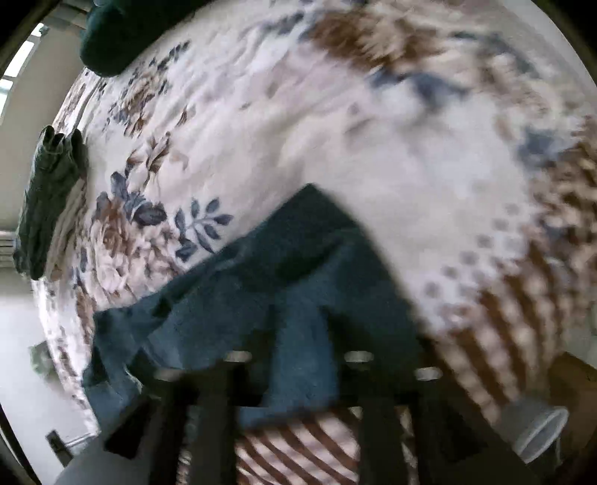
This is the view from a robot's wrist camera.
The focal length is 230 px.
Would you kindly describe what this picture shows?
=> A gripper is positioned over a dark blue garment lying on a bed with floral and checked bedding, with other dark fabric items nearby.
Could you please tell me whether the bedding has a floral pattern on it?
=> Yes, it does.
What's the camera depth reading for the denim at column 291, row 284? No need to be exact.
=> 12 cm
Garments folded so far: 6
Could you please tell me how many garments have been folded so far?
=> 6 garments
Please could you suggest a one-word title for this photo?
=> Laundry
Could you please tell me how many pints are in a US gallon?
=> 8 pints
